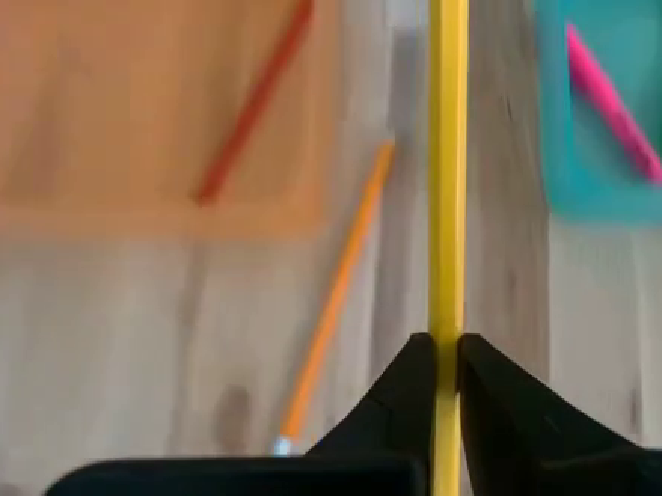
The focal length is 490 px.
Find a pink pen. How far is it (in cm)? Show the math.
Position in the image: (587, 76)
Endpoints: (567, 45), (660, 184)
Size in pixels = √((660 - 567)² + (184 - 45)²) = 167 px
Physical size ≈ 9.3 cm
Depth = focal length × physical size / size in pixels = 490 × 9.3 / 167 = 27.3 cm
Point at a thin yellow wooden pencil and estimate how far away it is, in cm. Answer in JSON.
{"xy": [447, 193], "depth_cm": 9.6}
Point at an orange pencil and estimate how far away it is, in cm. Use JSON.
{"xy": [306, 382], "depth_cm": 23.9}
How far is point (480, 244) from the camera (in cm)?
25.6
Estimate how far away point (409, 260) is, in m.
0.256
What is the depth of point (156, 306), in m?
0.253
